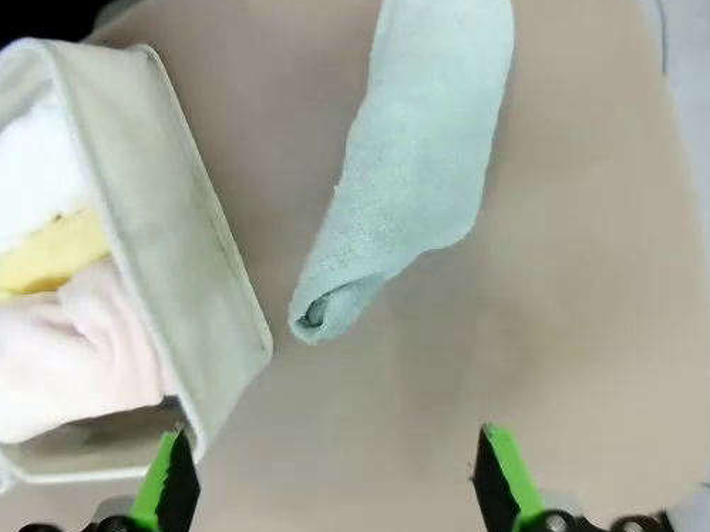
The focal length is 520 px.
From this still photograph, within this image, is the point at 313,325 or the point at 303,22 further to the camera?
the point at 303,22

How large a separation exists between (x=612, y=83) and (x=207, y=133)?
0.992 ft

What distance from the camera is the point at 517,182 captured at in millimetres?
355

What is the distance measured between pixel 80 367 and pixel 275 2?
0.280 metres

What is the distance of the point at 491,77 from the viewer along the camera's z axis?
28.6cm

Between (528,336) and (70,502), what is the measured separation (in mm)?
553

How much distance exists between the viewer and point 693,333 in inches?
14.49

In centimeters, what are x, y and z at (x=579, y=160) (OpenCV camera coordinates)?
(16.2, -7.7, 34.4)

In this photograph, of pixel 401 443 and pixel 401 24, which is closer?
pixel 401 24

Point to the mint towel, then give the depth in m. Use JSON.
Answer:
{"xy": [419, 151], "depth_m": 0.211}

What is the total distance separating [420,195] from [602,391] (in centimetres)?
29.1

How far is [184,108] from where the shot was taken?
0.368 m

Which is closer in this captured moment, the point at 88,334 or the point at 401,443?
the point at 88,334

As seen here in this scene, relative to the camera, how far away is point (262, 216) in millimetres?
385

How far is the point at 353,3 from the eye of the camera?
1.094 ft

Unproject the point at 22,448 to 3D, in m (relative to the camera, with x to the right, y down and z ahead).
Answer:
(-0.277, 0.150, 0.348)

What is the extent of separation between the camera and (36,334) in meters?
0.271

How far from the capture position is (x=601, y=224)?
1.164 feet
